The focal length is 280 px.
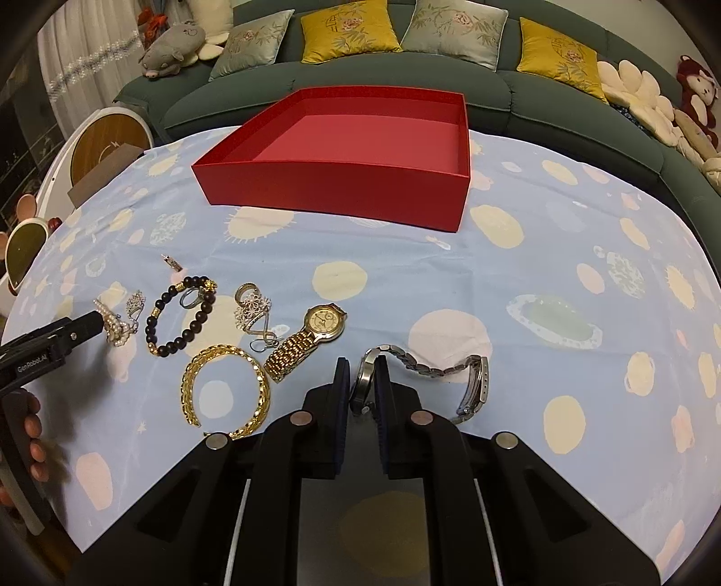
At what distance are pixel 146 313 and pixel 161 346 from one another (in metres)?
0.048

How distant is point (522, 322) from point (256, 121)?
340 millimetres

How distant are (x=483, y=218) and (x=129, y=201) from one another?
0.467 meters

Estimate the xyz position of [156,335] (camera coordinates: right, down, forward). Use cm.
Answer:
(-15.0, 3.1, 16.2)

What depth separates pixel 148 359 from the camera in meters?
0.151

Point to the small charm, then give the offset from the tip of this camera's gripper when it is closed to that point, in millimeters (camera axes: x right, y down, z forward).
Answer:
(172, 263), offset (-164, -62, 71)

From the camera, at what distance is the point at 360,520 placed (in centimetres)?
9.7

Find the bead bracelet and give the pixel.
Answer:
(180, 322)

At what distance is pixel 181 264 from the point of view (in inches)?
7.94

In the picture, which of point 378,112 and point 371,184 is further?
point 378,112

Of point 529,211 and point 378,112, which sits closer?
point 529,211

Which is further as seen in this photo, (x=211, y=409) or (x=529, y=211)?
(x=529, y=211)

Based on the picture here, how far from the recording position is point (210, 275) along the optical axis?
0.191m

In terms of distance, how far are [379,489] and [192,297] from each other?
176mm

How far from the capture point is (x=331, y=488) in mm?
108

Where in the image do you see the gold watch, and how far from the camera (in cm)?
(307,336), 15.1 cm

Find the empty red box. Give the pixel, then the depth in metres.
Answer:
(334, 189), 0.195 metres

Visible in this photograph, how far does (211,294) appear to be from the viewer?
177mm

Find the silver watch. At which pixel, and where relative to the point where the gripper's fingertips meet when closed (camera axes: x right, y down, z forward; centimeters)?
[433, 374], offset (3.6, 0.6, 0.6)

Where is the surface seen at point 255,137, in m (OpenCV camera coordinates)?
(-0.127, -0.188, 0.281)

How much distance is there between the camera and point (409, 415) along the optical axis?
8.0cm

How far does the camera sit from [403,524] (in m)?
0.094
